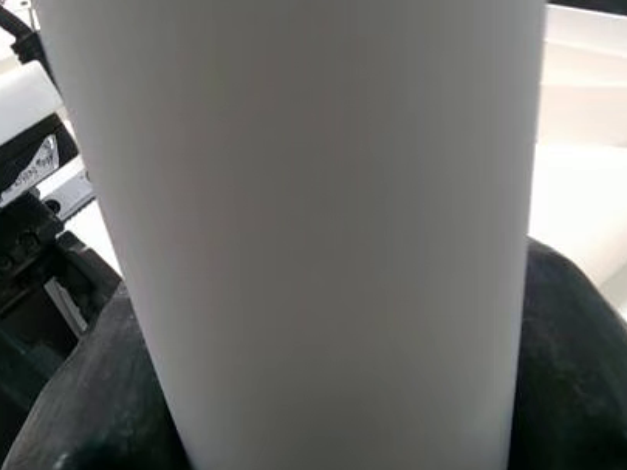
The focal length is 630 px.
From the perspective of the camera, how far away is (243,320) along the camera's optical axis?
5.2 centimetres

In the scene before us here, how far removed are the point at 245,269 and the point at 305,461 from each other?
0.020 metres

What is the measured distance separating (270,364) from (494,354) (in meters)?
0.020

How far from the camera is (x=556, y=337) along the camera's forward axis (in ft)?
0.205

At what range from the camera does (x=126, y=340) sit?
65 mm

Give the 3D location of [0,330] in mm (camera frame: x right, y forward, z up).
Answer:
(-101, 197, -31)

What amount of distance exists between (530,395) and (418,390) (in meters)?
0.013

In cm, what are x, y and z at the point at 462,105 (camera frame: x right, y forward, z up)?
(1.2, 5.2, 1.1)

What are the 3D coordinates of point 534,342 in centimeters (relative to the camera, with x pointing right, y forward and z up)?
(2.1, 6.3, -1.0)

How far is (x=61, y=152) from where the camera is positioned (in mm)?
164

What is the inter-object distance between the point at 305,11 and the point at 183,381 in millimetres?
34

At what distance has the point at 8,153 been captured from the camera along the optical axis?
15.3 cm

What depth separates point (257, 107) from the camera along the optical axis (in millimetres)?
48

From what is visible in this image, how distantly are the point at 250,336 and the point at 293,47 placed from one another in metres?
0.024

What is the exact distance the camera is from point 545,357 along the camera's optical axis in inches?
2.41

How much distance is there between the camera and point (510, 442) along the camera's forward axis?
64 millimetres

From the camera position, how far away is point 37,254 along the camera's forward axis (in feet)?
0.656
